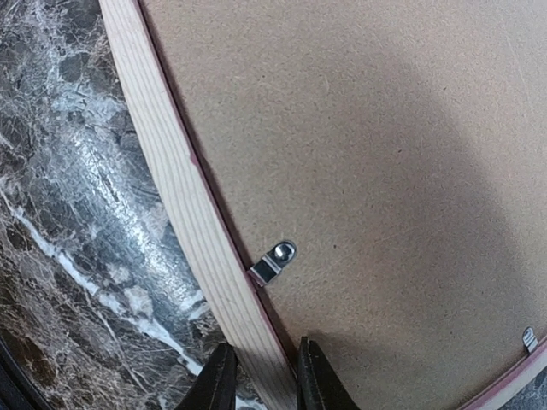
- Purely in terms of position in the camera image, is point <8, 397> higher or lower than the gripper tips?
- Lower.
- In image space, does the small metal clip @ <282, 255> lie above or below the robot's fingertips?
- Above.
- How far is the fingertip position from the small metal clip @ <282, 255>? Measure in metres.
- 0.036 metres.
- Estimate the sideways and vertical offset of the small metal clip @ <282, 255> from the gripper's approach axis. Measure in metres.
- Right: 0.005 metres; up: 0.028 metres.
